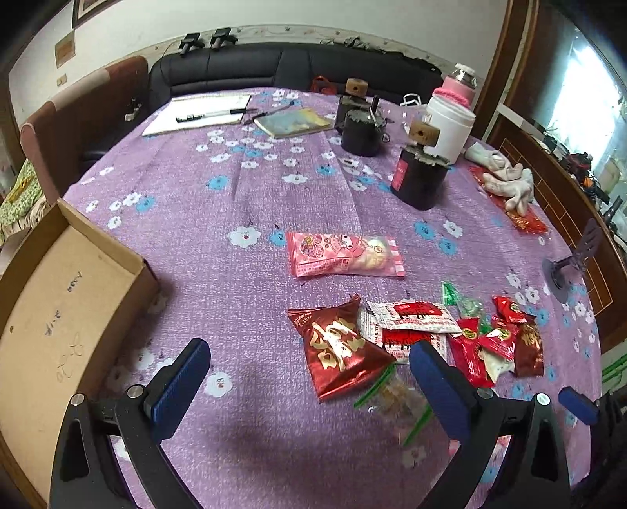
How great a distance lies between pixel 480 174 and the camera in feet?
1.086

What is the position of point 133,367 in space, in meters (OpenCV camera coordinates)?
(-0.128, 0.070, 0.129)

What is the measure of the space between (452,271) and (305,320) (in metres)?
0.157

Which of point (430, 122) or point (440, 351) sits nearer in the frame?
point (440, 351)

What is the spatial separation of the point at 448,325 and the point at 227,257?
0.591 feet

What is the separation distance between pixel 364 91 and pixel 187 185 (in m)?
0.297

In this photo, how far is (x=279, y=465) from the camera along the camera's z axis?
11.1 cm

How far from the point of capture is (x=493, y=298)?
195 millimetres

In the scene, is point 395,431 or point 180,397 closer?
point 180,397

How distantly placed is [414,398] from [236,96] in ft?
1.935

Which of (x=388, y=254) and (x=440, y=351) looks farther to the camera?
(x=388, y=254)

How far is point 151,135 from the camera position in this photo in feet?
1.007

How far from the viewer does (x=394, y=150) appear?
12.87 inches

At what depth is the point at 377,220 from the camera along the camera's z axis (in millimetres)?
230

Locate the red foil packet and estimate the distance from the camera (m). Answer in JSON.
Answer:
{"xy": [337, 349], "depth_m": 0.137}

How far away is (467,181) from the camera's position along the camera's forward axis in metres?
0.321

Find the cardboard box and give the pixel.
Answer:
[59, 325]

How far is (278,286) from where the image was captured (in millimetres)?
182

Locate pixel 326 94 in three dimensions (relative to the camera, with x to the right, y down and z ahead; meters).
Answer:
(0.072, -0.766, 0.841)
